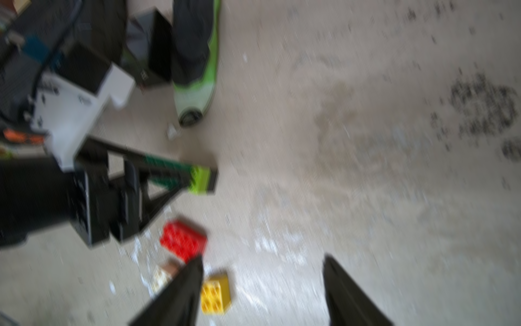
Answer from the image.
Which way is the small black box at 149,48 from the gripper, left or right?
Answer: left
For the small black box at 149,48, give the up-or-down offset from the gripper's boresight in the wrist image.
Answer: 10.8 cm up
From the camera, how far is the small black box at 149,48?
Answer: 28.7 cm
